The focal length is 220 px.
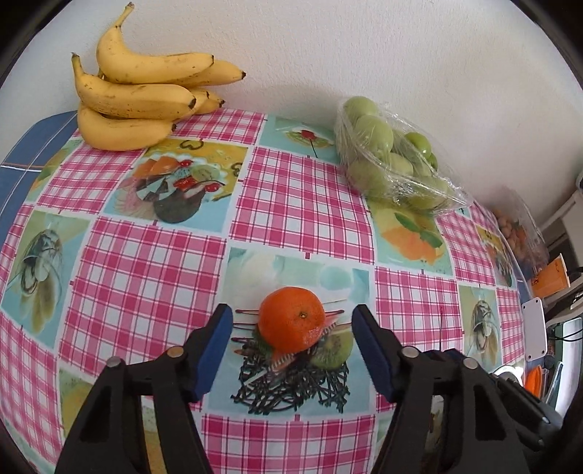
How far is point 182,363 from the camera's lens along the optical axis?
67mm

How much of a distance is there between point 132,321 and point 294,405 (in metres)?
0.122

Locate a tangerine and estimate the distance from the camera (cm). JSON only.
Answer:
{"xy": [292, 319], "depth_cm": 11.7}

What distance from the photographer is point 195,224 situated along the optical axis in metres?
0.162

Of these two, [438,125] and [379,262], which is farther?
[438,125]

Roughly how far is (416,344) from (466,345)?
0.289 feet

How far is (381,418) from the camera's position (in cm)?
12.6

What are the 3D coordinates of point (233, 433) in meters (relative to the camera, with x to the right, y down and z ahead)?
(-0.037, 0.116, 0.104)

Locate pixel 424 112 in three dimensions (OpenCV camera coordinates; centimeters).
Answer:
(19.6, -20.3, 23.8)

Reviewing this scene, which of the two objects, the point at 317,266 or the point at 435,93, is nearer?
the point at 317,266

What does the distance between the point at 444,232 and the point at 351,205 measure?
0.481 ft

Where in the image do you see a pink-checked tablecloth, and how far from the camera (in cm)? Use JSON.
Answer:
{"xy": [299, 204], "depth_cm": 19.7}

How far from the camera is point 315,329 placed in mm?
121

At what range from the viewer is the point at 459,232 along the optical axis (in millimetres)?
260

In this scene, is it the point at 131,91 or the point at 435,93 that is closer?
the point at 131,91

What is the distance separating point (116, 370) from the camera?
54 mm

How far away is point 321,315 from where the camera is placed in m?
0.126

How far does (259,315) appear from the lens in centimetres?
12.6

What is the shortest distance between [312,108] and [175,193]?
0.700 feet
